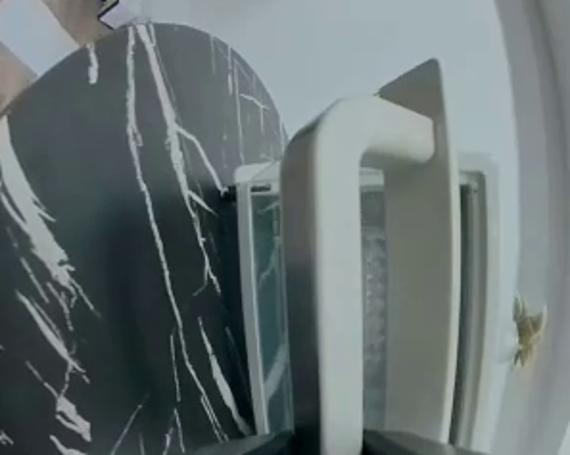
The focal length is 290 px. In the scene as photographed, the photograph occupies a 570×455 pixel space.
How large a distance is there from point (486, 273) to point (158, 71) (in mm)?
317

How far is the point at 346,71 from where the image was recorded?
788mm

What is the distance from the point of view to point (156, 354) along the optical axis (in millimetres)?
183

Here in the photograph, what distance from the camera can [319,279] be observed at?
0.071 metres

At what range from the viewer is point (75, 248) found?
5.48 inches

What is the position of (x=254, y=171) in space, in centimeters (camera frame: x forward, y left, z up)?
(28.4, 3.0, 5.3)

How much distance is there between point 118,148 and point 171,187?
0.058 meters

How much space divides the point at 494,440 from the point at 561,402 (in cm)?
27.2

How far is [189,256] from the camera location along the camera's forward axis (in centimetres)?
24.0

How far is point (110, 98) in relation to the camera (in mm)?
169

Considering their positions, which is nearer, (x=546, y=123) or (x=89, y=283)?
(x=89, y=283)

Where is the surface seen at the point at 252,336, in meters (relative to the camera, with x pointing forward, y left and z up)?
(0.274, 0.035, -0.107)

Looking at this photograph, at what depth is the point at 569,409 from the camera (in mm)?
470

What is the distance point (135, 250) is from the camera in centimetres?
18.2

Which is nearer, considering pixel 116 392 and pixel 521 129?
pixel 116 392

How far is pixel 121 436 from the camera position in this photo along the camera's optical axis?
0.135 meters

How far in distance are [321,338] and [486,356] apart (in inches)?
9.44

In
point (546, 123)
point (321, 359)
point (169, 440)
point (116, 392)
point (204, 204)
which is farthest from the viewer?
point (546, 123)

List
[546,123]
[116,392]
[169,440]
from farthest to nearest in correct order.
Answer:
[546,123] > [169,440] > [116,392]

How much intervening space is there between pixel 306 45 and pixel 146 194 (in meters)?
0.819

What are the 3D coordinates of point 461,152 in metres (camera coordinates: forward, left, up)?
(0.233, -0.154, 0.073)

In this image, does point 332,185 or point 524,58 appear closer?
point 332,185
